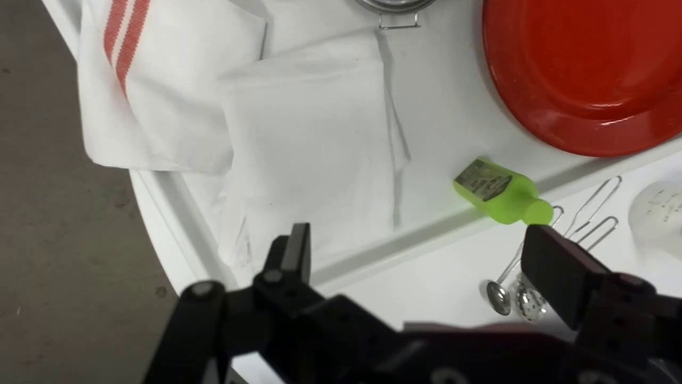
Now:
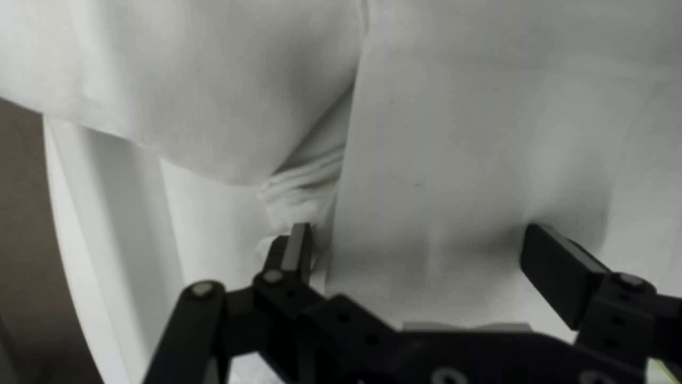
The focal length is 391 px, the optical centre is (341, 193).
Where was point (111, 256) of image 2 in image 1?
[183, 231]
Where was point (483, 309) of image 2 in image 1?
[351, 193]
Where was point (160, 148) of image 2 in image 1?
[188, 167]
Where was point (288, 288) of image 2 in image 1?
on the gripper
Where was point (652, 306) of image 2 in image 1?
on the gripper
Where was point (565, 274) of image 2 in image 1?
on the gripper
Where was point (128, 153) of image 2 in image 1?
[176, 183]
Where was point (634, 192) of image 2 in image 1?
[387, 117]
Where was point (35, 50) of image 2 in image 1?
[139, 148]
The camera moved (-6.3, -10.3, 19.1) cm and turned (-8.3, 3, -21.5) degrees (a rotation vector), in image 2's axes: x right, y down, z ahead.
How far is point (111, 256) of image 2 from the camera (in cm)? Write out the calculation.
Match in image 1: (183, 231)
Lens distortion: small
Without the rotation = (183, 231) rotated by (8.3, -3, 21.5) degrees = (165, 109)
Disparity in y = 109 - 256 = -147 px
Pixels from centre = 109 - 193 = -84 px
Depth = (focal length * move down - pixels from centre * move ahead) / disparity = (391 * (-10.3) - (-84) * 19.1) / (-147) = (-4027.3 - (-1604.4)) / (-147) = -2422.9 / (-147) = 16.5 cm
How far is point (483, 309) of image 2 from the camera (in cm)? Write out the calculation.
Match in image 1: (351, 193)
Lens distortion: small
Without the rotation = (351, 193) rotated by (8.3, -3, 21.5) degrees = (341, 137)
Disparity in y = 137 - 309 = -172 px
Pixels from centre = 137 - 193 = -56 px
Depth = (focal length * move down - pixels from centre * move ahead) / disparity = (391 * (-10.3) - (-56) * 19.1) / (-172) = (-4027.3 - (-1069.6)) / (-172) = -2957.7 / (-172) = 17.2 cm
